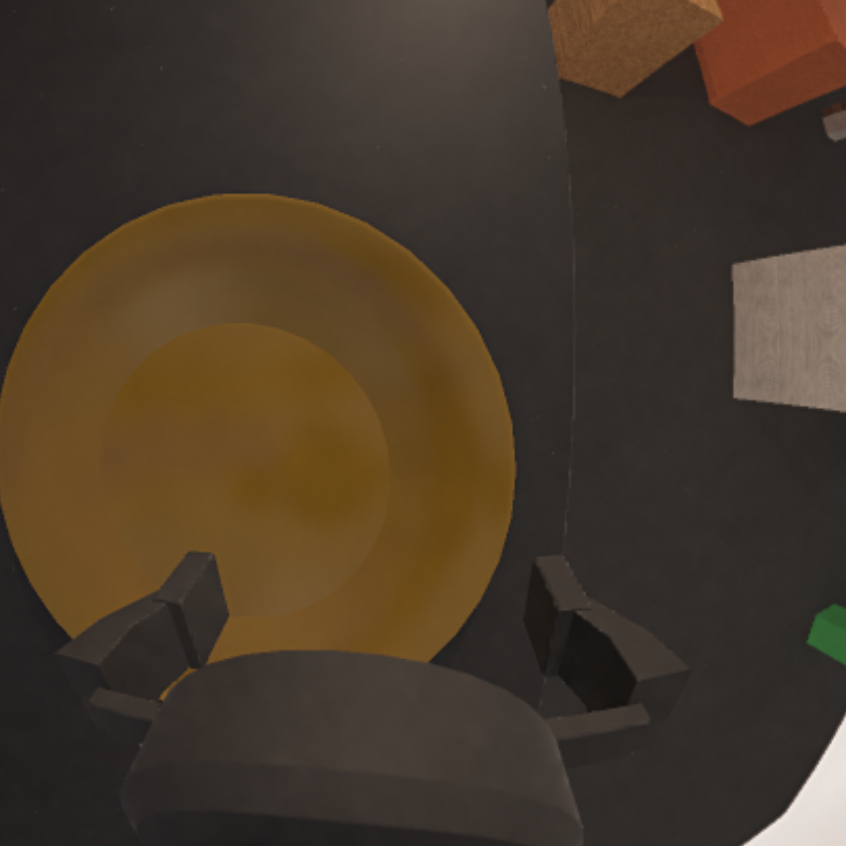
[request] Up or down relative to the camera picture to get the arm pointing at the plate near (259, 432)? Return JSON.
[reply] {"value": "up"}
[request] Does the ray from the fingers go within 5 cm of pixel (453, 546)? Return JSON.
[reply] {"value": true}
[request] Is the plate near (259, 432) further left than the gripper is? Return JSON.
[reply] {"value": true}
